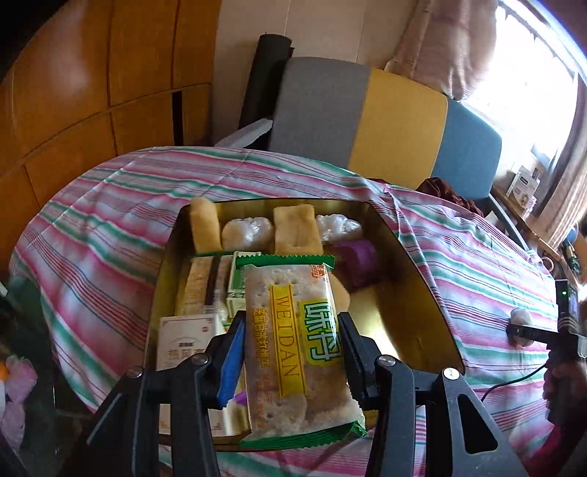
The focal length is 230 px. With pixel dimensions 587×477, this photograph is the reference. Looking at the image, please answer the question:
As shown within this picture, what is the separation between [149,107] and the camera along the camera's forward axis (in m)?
0.664

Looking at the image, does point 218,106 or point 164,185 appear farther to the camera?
point 218,106

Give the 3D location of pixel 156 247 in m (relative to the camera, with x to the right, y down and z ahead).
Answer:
(-0.195, -0.013, 0.281)

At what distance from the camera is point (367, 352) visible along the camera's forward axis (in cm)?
8.2

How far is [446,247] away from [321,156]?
727mm

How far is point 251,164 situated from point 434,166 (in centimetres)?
83.3

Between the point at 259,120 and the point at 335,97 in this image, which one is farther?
the point at 259,120

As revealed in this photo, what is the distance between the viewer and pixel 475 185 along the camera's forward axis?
2.567 ft

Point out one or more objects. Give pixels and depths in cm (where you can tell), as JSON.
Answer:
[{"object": "green-and-white packet", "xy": [235, 290], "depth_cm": 21.2}, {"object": "wooden wardrobe", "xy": [92, 92]}, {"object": "clear cracker packet", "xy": [294, 349]}, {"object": "striped cloth", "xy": [110, 228], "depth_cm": 29.1}, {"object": "white carton", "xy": [187, 339], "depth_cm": 14.9}, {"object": "gold tin box", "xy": [411, 272], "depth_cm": 24.2}]

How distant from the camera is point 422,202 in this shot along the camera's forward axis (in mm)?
505

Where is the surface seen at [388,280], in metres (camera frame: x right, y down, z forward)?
(0.131, 0.032, 0.285)

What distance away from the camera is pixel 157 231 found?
0.304 metres

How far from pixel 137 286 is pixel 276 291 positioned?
0.221m

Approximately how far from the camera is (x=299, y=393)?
82 millimetres

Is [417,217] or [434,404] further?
[417,217]

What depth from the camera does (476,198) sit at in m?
0.811

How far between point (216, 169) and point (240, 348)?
45.7 centimetres

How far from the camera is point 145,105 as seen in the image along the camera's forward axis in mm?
634
